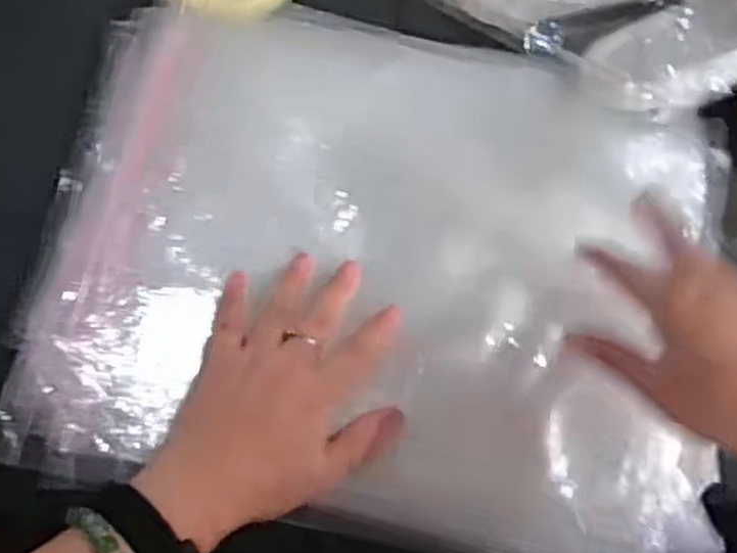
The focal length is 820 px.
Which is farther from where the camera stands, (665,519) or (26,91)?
(26,91)

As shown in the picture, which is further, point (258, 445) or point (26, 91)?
point (26, 91)

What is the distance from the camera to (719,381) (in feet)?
1.230

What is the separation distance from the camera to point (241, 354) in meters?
0.498

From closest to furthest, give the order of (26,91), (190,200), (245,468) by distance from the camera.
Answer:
(245,468), (190,200), (26,91)

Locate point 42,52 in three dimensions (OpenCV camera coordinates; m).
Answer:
(-0.317, -0.217, 0.757)

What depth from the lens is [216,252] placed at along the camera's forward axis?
0.531 m

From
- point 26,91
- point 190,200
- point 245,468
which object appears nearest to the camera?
point 245,468

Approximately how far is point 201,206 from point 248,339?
9.7 cm

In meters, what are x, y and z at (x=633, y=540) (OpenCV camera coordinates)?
(0.146, 0.147, 0.484)

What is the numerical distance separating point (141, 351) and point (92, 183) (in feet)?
0.405

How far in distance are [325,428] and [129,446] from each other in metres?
0.117

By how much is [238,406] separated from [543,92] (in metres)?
0.289

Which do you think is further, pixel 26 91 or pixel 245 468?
pixel 26 91

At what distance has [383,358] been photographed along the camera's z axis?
52.3cm

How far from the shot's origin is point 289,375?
496 mm

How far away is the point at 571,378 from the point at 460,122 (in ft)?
0.593

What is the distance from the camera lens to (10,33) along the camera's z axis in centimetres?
73.1

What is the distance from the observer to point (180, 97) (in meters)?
0.552

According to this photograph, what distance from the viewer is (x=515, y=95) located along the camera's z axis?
0.558 meters

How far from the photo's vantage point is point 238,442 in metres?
0.466

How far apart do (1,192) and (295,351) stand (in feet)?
1.369

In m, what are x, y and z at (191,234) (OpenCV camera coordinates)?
(-0.117, -0.027, 0.527)
